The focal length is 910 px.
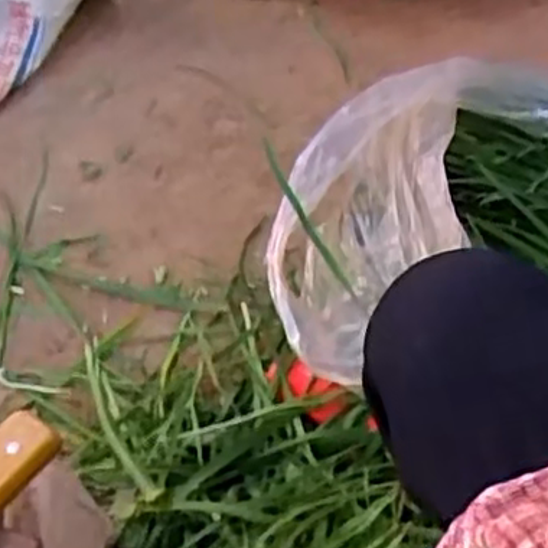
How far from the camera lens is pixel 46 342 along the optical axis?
1.061 m

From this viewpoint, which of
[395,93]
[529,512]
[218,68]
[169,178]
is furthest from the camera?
[218,68]

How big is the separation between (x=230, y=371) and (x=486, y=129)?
1.188ft

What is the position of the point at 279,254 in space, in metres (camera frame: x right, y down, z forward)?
(0.005, -0.018, 0.812)

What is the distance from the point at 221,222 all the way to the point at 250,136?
6.34 inches

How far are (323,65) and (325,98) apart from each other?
0.068 meters

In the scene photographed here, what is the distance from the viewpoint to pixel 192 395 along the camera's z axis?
928 millimetres

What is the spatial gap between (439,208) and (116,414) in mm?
404

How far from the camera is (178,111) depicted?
127.0cm

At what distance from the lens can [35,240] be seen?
44.35 inches

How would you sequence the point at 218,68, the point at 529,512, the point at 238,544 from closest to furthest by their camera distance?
the point at 529,512 → the point at 238,544 → the point at 218,68

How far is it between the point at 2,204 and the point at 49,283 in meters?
0.164

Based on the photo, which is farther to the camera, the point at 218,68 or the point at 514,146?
the point at 218,68

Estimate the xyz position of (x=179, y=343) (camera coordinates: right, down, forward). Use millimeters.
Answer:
(-98, 72, 997)

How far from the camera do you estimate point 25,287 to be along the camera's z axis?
1.078m

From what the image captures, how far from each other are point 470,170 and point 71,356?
0.486 metres

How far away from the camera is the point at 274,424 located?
35.44 inches

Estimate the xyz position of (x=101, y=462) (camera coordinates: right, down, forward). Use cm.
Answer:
(-16.0, 17.4, 91.1)

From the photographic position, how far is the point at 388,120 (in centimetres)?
85.5

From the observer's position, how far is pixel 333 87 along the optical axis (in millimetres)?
1223

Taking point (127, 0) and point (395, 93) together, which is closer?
point (395, 93)

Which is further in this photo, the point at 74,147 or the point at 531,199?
the point at 74,147

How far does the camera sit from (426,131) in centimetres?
84.7
